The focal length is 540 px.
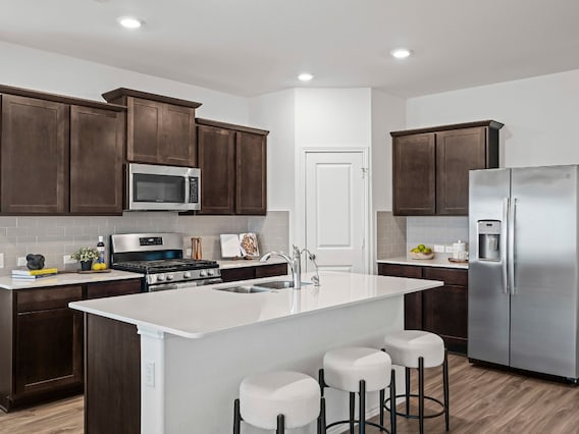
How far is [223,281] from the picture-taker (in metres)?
5.22

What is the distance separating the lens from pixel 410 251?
6.33 metres

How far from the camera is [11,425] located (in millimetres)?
3555

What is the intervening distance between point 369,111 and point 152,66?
7.66 ft

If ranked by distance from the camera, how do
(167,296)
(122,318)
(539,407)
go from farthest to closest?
(539,407), (167,296), (122,318)

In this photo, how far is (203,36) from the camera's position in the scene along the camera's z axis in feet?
13.8

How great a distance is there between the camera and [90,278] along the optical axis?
4.14 metres

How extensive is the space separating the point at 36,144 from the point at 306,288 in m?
2.38

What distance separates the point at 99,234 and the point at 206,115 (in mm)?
1807

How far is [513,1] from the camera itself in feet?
11.5

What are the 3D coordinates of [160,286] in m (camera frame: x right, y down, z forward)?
(-1.09, 0.59, 4.52)

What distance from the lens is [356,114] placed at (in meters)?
5.90

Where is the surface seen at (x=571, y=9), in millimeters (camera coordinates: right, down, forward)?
(1920, -1413, 3640)

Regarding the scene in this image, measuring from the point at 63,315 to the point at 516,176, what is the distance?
382 centimetres

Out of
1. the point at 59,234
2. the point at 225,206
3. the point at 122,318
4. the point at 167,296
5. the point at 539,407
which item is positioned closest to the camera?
the point at 122,318

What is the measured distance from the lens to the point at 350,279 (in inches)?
157

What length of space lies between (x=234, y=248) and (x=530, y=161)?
3230 mm

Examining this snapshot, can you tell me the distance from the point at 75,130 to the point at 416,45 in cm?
287

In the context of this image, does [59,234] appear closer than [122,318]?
No

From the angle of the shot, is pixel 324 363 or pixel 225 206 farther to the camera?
pixel 225 206

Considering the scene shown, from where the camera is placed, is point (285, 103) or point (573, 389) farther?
point (285, 103)

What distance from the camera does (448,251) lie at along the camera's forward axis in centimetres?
601

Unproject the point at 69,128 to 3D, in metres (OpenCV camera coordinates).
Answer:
(-1.77, -0.71, 4.34)
